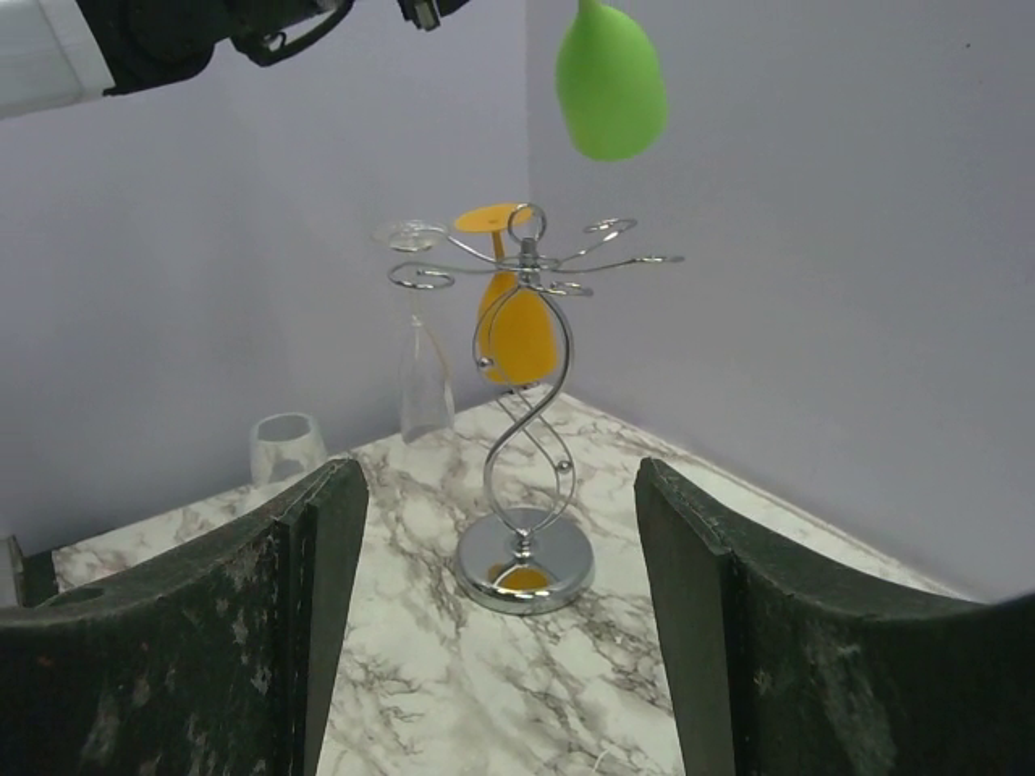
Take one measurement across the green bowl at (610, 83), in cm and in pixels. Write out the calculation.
Physical size ≈ 7.5 cm
Edge pixels: (557, 91), (659, 66)
Apparent size = √((659 - 557)² + (91 - 66)²) = 105 px
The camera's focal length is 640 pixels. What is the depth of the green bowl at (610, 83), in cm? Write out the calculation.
Distance = focal length · physical size / apparent size = 640 · 7.5 / 105 = 45.7 cm
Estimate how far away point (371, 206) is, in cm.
82.4
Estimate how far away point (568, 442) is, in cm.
89.7
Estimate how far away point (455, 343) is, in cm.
99.0
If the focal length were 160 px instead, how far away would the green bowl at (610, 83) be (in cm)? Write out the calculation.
Distance = focal length · physical size / apparent size = 160 · 7.5 / 105 = 11.4 cm
